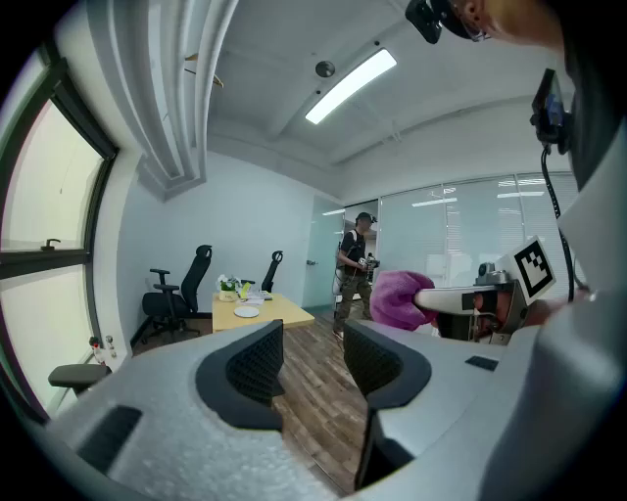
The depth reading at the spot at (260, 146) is 2.32 m.
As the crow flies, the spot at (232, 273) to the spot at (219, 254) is 0.33 m.
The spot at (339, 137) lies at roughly 2.65 m from the camera.
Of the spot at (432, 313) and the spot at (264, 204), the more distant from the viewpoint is the spot at (264, 204).
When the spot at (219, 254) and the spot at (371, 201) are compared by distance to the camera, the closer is the spot at (219, 254).
